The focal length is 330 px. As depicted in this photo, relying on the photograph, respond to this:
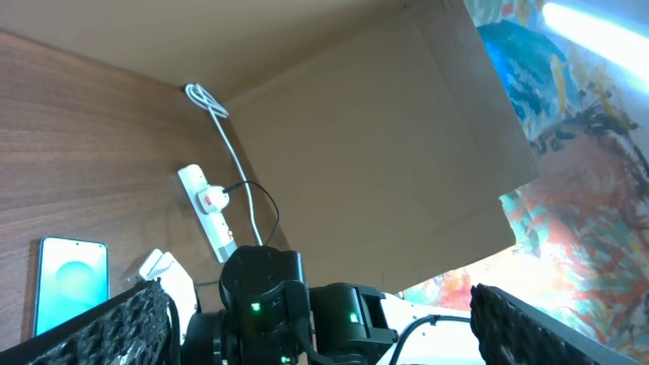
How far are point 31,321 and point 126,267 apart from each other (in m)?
0.13

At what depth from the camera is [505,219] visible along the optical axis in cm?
98.2

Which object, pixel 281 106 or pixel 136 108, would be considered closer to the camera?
pixel 136 108

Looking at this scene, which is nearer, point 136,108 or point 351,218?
point 136,108

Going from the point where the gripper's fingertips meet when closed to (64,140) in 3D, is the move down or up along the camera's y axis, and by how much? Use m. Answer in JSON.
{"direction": "up", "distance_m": 0.090}

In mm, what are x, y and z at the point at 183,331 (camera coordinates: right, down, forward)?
(-135, 140, 309)

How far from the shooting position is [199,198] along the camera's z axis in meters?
0.63

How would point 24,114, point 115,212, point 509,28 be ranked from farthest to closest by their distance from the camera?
point 509,28 > point 115,212 > point 24,114

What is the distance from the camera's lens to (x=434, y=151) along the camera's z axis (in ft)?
3.20

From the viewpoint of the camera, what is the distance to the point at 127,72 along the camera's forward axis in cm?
62.2

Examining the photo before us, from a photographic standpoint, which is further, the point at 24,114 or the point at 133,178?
the point at 133,178

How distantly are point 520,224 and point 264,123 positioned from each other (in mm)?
2339

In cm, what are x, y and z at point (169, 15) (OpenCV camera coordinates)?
(-25.5, -27.5, 53.4)

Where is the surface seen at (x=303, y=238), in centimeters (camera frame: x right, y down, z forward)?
(-7.0, 18.0, 106.9)

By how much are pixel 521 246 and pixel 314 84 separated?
7.752 ft

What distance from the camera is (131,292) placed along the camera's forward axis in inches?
3.19

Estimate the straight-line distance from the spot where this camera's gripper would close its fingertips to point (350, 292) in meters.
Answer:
0.26

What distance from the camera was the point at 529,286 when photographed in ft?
8.50

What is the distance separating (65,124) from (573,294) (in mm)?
3268

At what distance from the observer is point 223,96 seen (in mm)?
991

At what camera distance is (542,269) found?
100.74 inches

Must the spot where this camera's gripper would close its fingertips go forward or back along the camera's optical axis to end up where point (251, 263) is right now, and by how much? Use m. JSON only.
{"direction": "forward", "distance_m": 0.188}

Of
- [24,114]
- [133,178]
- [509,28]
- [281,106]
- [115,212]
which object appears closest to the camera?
[24,114]

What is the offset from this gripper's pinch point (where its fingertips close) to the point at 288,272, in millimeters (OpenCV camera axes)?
(-30, 41, 183)

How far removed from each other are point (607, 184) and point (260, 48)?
9.248 feet

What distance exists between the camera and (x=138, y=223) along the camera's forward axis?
1.588 feet

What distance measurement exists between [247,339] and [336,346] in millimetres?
80
